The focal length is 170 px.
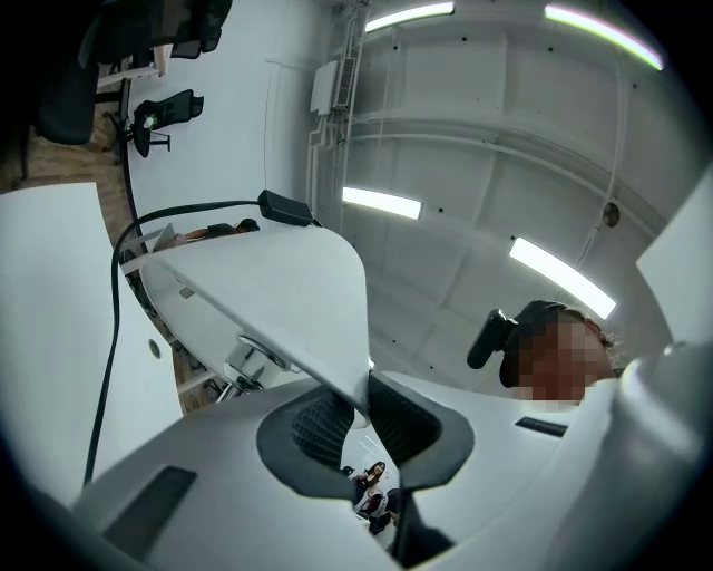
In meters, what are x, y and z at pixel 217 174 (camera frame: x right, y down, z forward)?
(-2.072, -1.670, 1.765)

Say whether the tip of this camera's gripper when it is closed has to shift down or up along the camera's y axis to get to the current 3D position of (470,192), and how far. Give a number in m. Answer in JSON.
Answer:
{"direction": "up", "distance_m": 1.318}

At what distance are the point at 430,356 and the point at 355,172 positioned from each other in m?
4.04

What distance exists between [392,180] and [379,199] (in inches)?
38.89

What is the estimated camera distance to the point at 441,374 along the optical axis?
3.19 metres

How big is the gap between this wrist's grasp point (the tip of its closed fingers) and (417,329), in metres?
3.52

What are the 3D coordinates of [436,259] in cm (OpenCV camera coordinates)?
(127.2, -45.1, 255.3)

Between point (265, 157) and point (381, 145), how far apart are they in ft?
6.34

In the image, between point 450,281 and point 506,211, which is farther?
point 450,281

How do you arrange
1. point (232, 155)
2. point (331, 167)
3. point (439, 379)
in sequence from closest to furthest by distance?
1. point (232, 155)
2. point (331, 167)
3. point (439, 379)

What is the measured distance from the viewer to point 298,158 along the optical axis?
2.55 m

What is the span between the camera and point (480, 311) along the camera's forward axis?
231.7cm

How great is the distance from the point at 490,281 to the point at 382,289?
2.07m

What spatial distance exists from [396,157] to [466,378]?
4.27 meters

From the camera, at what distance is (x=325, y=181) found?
2.86m

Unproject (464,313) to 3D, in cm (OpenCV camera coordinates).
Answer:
(178.8, 45.3, 252.8)

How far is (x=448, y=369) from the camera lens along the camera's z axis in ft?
9.97

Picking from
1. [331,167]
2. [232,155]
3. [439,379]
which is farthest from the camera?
[439,379]

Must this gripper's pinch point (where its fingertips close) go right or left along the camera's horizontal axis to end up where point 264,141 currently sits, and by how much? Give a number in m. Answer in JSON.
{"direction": "left", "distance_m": 1.515}

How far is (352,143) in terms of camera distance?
8.398 ft

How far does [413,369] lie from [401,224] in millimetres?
3195

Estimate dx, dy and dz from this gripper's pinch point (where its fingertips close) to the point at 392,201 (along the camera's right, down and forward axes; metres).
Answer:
(0.392, -1.036, 1.663)

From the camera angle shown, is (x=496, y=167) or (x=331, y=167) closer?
(x=496, y=167)

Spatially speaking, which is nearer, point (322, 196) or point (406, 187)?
point (406, 187)

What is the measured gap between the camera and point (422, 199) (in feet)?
7.58

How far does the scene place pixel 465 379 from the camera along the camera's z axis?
282.0 cm

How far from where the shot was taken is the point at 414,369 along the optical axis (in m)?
3.59
